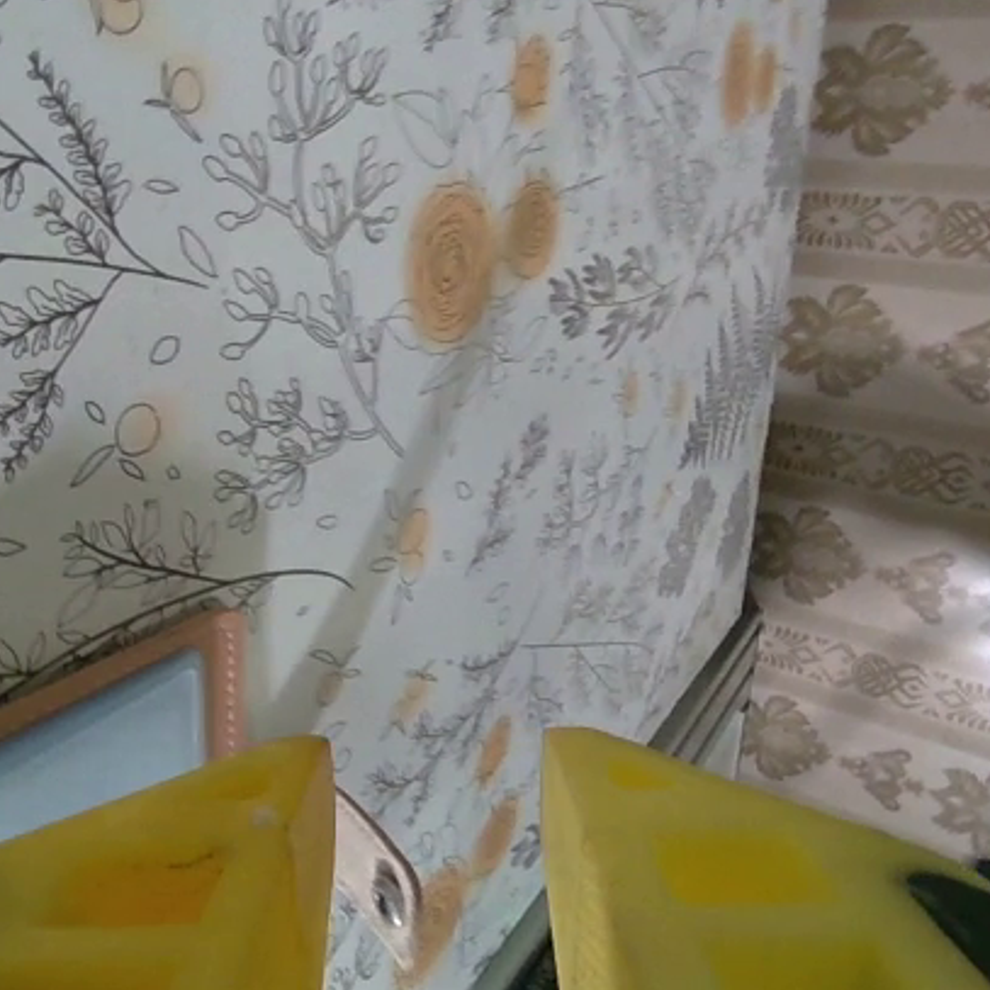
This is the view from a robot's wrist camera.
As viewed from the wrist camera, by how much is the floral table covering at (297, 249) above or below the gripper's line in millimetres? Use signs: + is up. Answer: 24
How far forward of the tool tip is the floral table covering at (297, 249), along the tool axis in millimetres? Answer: 108
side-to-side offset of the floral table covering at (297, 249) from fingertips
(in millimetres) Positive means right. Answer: -26
